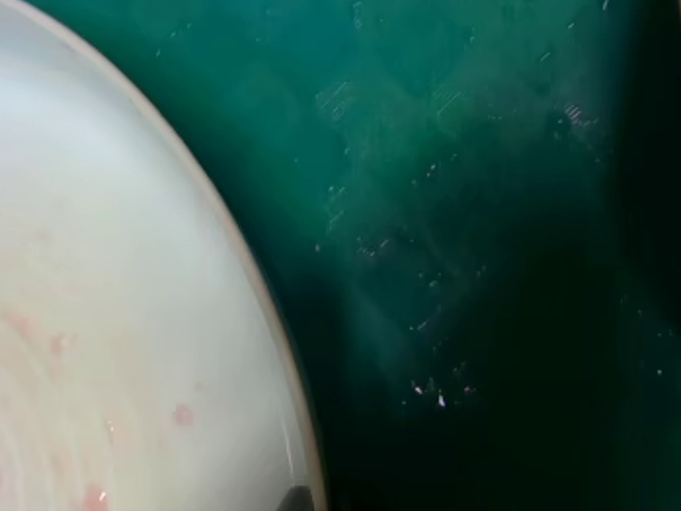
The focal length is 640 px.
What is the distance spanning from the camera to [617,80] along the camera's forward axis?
0.291ft

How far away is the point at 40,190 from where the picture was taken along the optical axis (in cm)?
11.9

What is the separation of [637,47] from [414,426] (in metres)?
0.062

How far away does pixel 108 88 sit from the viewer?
10.8 cm

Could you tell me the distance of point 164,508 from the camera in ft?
0.354

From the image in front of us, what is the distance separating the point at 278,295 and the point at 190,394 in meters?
0.023

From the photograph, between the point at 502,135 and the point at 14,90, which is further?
the point at 14,90

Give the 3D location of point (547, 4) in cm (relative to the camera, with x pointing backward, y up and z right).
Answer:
(-9.2, 3.5, 2.9)

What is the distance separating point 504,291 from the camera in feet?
0.305

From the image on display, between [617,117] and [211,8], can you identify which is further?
[211,8]

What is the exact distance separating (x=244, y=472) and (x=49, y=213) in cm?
6.1

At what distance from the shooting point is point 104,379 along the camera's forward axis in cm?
11.3

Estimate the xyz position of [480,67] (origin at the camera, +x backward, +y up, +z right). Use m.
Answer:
(-0.095, 0.027, 0.021)

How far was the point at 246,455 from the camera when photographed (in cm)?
10.0

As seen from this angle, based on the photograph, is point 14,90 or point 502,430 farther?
point 14,90

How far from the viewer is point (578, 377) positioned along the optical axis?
90 millimetres

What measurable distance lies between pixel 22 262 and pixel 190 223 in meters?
0.041

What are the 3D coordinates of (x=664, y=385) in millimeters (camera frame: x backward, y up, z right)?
(-86, -18, 44)

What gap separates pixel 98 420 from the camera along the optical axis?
113mm

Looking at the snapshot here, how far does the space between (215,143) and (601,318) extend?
0.066 meters

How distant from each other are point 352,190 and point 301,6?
31 millimetres
